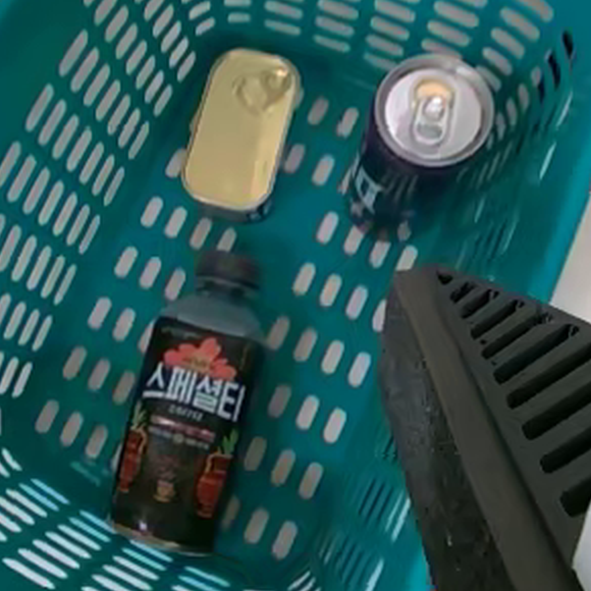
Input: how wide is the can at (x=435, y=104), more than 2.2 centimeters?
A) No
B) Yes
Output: B
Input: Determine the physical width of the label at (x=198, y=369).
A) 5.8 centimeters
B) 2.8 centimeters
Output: A
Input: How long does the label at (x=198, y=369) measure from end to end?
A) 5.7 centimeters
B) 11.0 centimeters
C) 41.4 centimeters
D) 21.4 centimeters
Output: B
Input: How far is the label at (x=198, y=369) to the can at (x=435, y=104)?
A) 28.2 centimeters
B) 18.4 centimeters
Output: B
